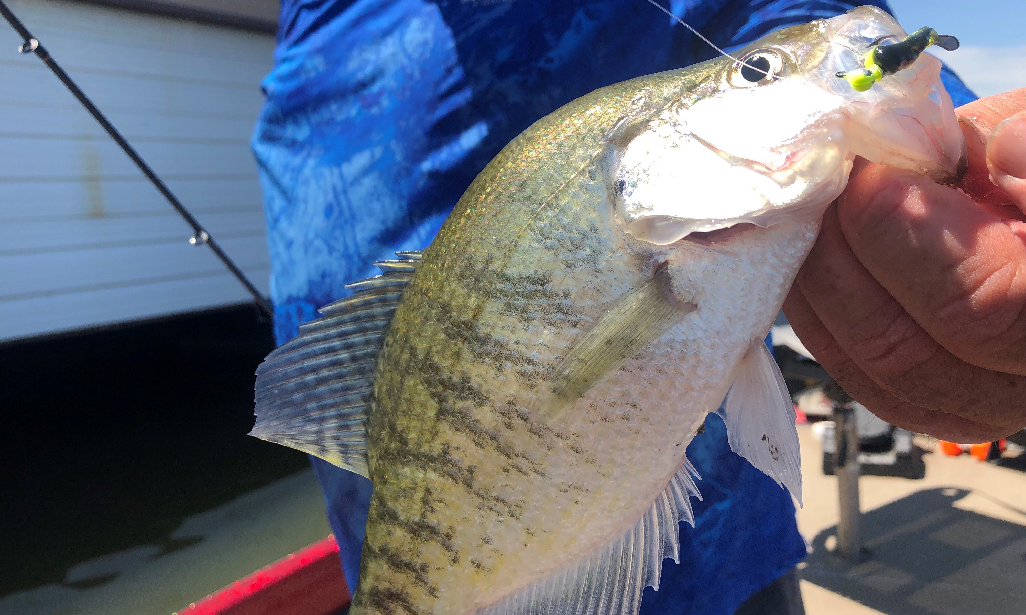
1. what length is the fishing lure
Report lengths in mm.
36 mm or so.
